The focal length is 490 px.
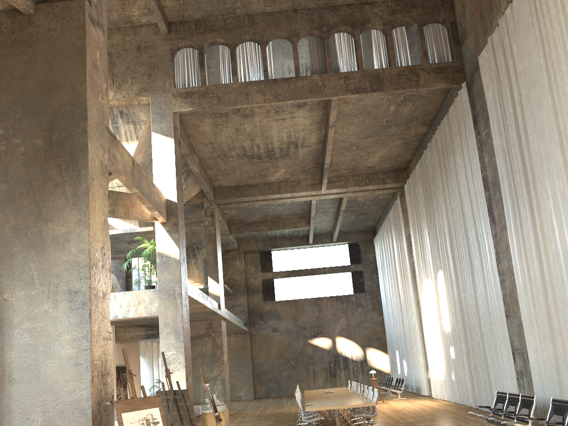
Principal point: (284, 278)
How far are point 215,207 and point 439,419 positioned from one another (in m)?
12.4

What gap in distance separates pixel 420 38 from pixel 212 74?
9.39 meters

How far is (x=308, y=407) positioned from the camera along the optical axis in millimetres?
11172

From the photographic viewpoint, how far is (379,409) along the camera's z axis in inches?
661

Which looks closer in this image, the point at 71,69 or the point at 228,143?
the point at 71,69

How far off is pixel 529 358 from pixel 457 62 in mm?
8070

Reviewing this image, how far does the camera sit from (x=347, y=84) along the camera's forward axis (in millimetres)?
13244

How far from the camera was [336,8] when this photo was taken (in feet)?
44.8

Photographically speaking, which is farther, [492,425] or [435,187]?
[435,187]

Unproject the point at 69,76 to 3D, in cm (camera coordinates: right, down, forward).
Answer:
(-261, -247, 594)

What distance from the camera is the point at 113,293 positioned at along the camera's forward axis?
42.2 ft

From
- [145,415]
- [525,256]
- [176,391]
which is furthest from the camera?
[525,256]

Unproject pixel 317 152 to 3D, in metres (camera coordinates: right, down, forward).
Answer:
(1.23, -4.66, 17.93)

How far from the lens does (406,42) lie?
13.8m

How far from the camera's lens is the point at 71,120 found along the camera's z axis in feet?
19.1

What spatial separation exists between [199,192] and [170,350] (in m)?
10.0

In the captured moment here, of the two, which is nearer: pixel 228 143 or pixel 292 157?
pixel 228 143

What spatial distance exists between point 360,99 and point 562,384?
952 cm

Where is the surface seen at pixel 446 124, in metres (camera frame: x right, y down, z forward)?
(4.83, -4.60, 14.52)

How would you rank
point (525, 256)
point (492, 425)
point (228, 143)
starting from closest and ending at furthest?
point (525, 256) < point (492, 425) < point (228, 143)

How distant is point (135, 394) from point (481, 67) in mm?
10907

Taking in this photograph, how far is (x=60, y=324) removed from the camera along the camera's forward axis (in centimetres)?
541

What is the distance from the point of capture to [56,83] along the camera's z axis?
593cm
